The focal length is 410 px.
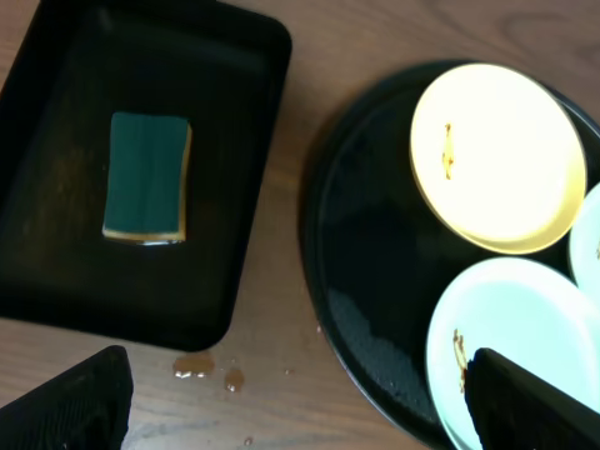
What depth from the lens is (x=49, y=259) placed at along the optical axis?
0.291m

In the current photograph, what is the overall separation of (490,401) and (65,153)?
32.7 centimetres

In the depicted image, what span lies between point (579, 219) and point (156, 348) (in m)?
0.392

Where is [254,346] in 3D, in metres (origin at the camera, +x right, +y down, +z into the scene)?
(-0.035, 0.093, 0.309)

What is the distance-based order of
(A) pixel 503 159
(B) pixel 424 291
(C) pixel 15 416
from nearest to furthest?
1. (C) pixel 15 416
2. (B) pixel 424 291
3. (A) pixel 503 159

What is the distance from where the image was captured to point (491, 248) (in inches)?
14.01

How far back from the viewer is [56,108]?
31.6cm

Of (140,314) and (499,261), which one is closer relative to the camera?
(140,314)

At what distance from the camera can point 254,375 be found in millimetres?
304

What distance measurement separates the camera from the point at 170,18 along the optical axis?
34.2 centimetres

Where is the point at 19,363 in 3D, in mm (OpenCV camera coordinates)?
(-190, 94, 272)

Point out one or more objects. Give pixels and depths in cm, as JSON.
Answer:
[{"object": "smaller rectangular black tray", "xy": [21, 250], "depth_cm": 28.8}]

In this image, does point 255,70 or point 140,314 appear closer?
point 140,314

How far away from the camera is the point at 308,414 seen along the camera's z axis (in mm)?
306

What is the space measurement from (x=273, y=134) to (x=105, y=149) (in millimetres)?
132

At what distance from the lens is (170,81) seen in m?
0.342

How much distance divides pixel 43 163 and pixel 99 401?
28.0cm

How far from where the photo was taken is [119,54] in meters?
0.338
